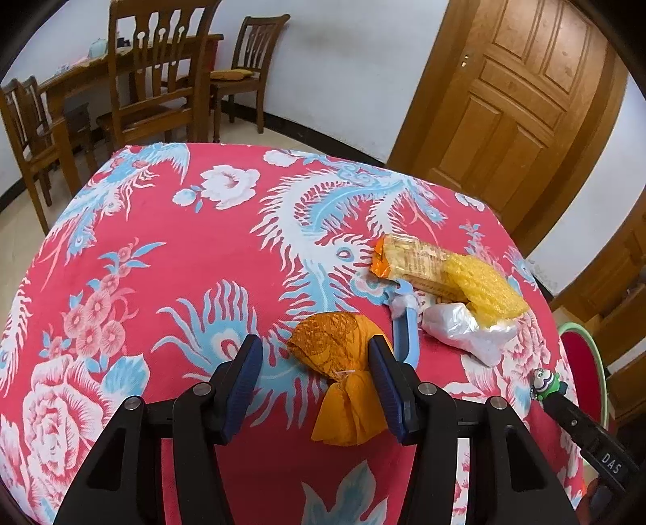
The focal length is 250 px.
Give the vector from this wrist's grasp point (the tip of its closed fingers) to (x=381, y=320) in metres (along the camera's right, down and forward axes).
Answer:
(0.042, -0.006, 0.027)

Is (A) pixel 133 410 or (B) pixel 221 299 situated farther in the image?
(B) pixel 221 299

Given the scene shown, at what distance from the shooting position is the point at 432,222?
249 mm

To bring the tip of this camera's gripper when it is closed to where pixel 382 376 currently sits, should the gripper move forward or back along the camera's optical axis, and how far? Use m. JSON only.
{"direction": "back", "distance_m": 0.039}

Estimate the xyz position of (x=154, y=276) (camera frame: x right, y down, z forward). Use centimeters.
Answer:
(-10.7, 0.0, 13.9)

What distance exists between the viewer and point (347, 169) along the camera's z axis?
0.275m

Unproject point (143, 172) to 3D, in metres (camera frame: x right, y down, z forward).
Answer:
(-0.185, -0.111, 0.201)

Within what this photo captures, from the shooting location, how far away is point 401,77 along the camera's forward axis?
3.039ft

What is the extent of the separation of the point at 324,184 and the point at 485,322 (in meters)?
0.193

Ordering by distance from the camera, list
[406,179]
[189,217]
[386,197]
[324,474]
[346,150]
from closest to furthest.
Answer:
1. [324,474]
2. [189,217]
3. [386,197]
4. [406,179]
5. [346,150]

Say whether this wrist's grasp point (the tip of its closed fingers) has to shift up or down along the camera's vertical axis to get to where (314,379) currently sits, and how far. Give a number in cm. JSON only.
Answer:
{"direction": "down", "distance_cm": 2.0}

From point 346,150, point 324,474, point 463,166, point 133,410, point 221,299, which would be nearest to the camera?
point 133,410

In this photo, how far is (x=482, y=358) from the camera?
0.144 metres

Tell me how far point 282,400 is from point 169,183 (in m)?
0.213

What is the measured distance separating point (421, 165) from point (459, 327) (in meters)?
1.534

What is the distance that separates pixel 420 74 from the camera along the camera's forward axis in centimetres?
86.0

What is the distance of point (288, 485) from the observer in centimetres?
8.7

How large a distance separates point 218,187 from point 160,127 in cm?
84.6

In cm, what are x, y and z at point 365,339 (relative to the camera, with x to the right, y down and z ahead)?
(2.4, 3.1, 11.9)

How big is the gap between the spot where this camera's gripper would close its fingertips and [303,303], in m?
0.030

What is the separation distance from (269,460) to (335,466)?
0.107 feet

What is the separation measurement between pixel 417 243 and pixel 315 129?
1.558m

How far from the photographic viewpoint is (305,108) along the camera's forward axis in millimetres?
1359

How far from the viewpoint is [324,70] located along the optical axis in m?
1.116

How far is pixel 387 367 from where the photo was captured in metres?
0.090

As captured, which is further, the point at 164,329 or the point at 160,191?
the point at 160,191

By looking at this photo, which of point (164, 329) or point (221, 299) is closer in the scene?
point (164, 329)
